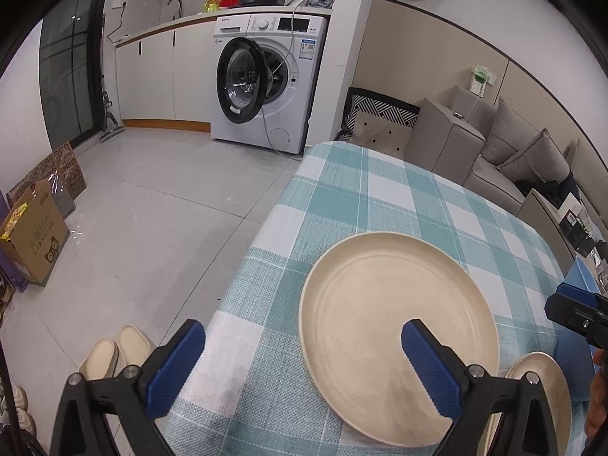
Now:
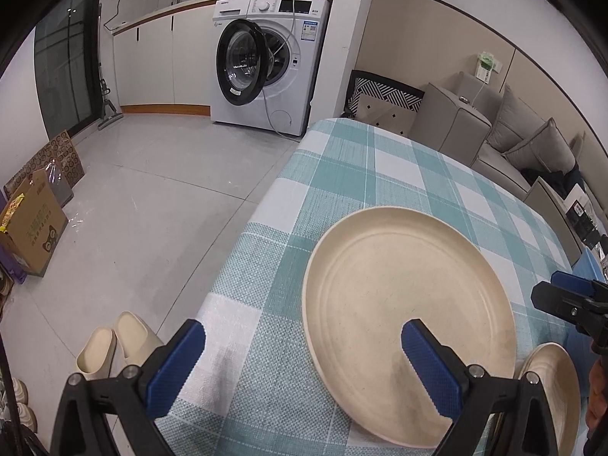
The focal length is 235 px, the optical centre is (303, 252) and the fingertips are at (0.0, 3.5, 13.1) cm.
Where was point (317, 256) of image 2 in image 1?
[313, 278]
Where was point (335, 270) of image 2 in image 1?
[329, 290]
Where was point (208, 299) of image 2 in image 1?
[216, 316]
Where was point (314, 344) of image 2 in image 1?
[309, 356]
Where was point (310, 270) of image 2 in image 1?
[306, 290]
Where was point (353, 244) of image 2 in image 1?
[346, 266]
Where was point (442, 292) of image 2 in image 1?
[429, 308]
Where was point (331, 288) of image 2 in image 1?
[325, 306]
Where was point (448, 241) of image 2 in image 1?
[436, 262]
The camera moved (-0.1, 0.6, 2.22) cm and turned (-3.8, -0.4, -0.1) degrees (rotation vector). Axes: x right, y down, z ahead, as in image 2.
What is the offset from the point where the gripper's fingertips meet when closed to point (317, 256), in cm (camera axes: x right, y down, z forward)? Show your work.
In image 1: (313, 278)
Lens distortion: small
Corrected for the turn = (313, 278) rotated by (3.8, 0.4, 0.1) degrees = (315, 262)
Parallax in y = 262 - 256 = 6 px, too small to triangulate
Depth by eye ≈ 15.9 cm
Right of the camera = (x - centre x) * depth / focal length = (317 - 303) * 15.9 / 235 = 0.9 cm
Down from the camera = (y - centre y) * depth / focal length = (256 - 252) * 15.9 / 235 = 0.3 cm
From the fingertips = (right, down, depth) - fingertips = (0.9, 0.3, 15.9) - (0.0, 3.5, 13.1) = (0.9, -3.2, 2.8) cm
Between the fingers? no
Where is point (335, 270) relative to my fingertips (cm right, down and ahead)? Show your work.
In image 1: (329, 290)
Lens distortion: small
Corrected for the turn = (329, 290) rotated by (3.8, 0.4, 0.1) degrees = (330, 274)
Parallax in x = 330 - 335 = -5 px, too small to triangulate
Depth by eye ≈ 17.4 cm
Right of the camera = (x - centre x) * depth / focal length = (335 - 303) * 17.4 / 235 = 2.4 cm
Down from the camera = (y - centre y) * depth / focal length = (270 - 252) * 17.4 / 235 = 1.3 cm
From the fingertips = (right, down, depth) - fingertips = (2.4, 1.3, 17.4) - (0.0, 3.5, 13.1) = (2.4, -2.2, 4.3) cm
Between the fingers? no
